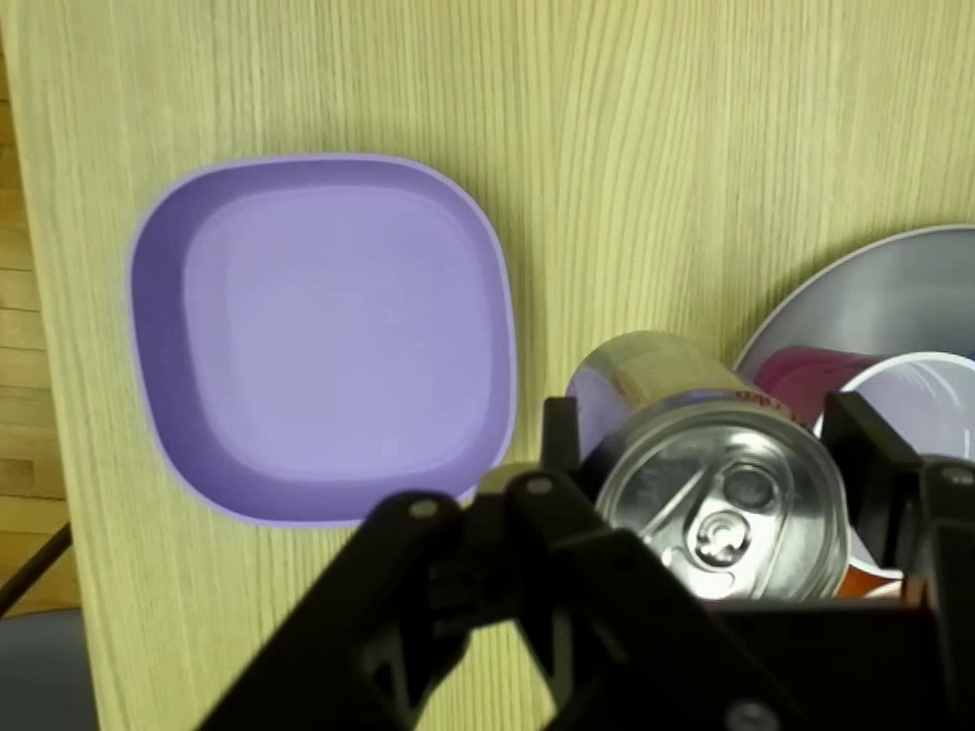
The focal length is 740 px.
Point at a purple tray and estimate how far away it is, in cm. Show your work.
Position in the image: (319, 290)
Edge pixels: (137, 359), (512, 319)
Size in pixels = sqrt((512 - 137)^2 + (359 - 319)^2) = 377 px
Real size ≈ 18.6 cm
Distance = focal length * real size / size in pixels = 740 * 18.6 / 377 = 36.5 cm
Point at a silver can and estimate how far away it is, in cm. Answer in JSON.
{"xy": [716, 475], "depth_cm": 14.6}
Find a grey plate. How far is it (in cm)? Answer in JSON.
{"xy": [951, 287], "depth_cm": 40.1}
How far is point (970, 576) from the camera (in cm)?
9.4
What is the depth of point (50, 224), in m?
0.382
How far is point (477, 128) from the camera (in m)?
0.379
